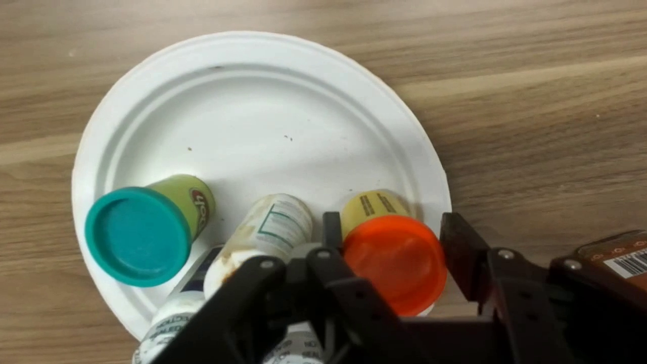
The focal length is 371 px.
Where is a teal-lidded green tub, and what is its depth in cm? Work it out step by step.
Location: (137, 236)
Edges: (141, 187), (165, 282)
Apparent span = sqrt((165 - 141)**2 + (282 - 187)**2) = 98 px
True span ~ 4.8 cm
Distance from the camera = focal length * true span / apparent span = 371 * 4.8 / 98 = 18.2 cm
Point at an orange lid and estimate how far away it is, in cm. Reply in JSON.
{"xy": [394, 263], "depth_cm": 16.0}
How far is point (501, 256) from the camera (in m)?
0.12
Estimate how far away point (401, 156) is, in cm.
19.7
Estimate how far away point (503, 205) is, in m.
0.22
